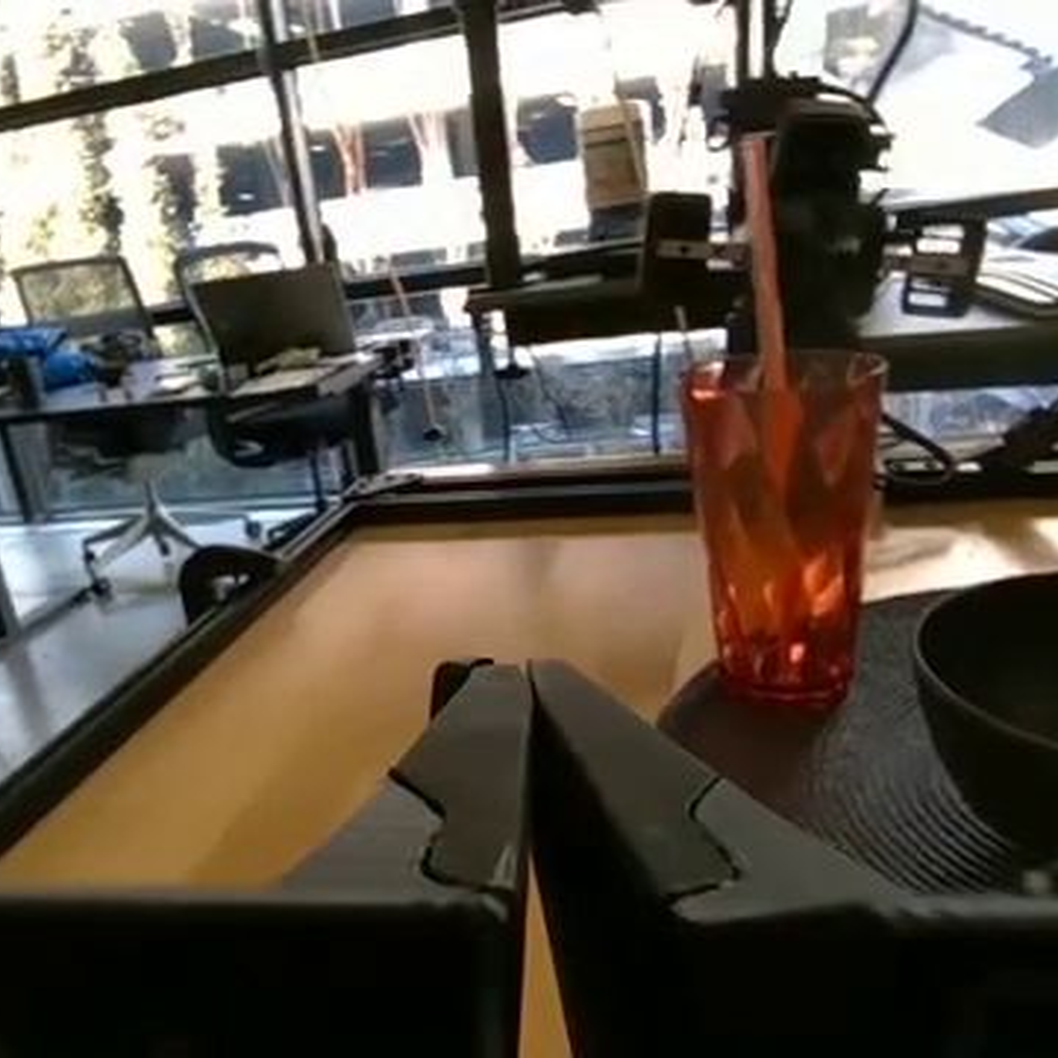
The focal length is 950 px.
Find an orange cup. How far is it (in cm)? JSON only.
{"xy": [780, 442], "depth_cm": 41.6}
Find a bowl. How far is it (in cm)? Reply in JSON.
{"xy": [1033, 645], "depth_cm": 38.5}
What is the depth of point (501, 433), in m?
3.318
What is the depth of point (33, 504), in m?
3.803
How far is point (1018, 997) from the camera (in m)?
0.035
